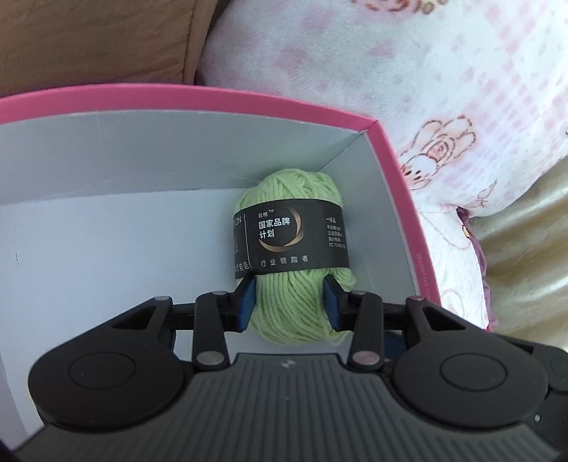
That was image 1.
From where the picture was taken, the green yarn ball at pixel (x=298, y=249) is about 0.142 m away.
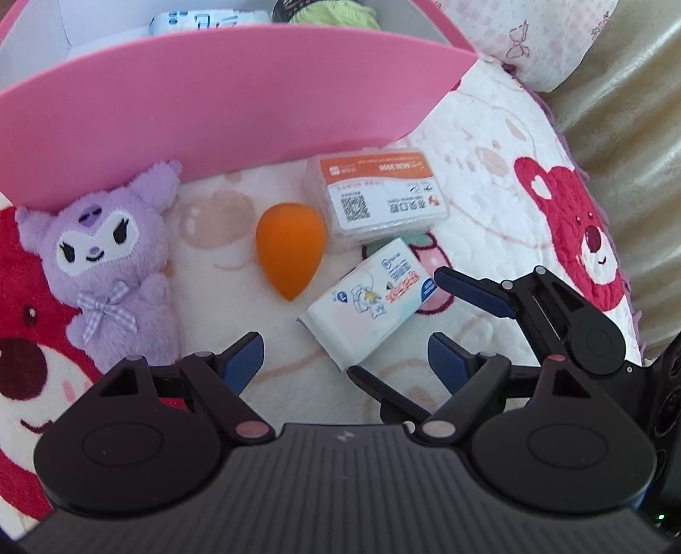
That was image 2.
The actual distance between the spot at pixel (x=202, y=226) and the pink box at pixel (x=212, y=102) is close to 0.079 m.
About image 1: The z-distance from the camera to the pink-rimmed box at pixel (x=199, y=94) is 0.104 m.
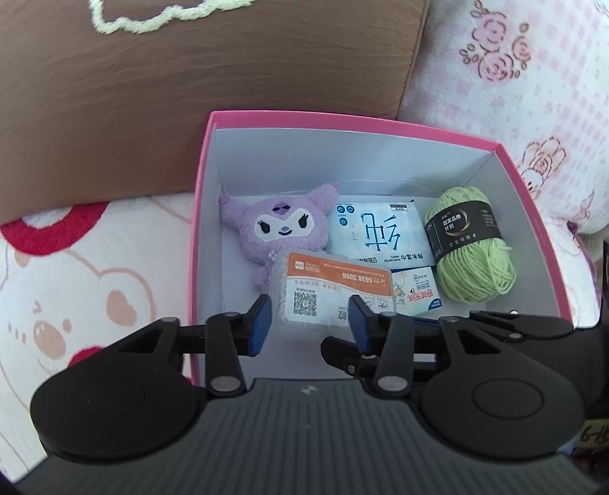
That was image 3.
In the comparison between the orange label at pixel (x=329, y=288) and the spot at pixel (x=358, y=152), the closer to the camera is the orange label at pixel (x=329, y=288).
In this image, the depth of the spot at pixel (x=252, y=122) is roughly 0.197 m.
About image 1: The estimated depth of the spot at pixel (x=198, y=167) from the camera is 0.162 m.
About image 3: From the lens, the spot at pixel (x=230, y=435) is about 0.045 m away.
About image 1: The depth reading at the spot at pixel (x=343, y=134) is 0.162 m.
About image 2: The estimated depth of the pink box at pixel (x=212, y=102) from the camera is 0.123 m.
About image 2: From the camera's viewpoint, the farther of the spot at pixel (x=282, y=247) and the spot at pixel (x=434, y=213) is the spot at pixel (x=434, y=213).
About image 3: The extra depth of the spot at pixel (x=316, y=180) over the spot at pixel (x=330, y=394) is 0.211 m.
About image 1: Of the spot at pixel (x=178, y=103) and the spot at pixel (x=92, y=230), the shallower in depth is the spot at pixel (x=178, y=103).
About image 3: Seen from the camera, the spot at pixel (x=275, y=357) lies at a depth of 0.215 m.
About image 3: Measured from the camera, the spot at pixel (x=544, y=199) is 0.316 m away.
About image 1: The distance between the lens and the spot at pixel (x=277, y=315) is 0.138 m.
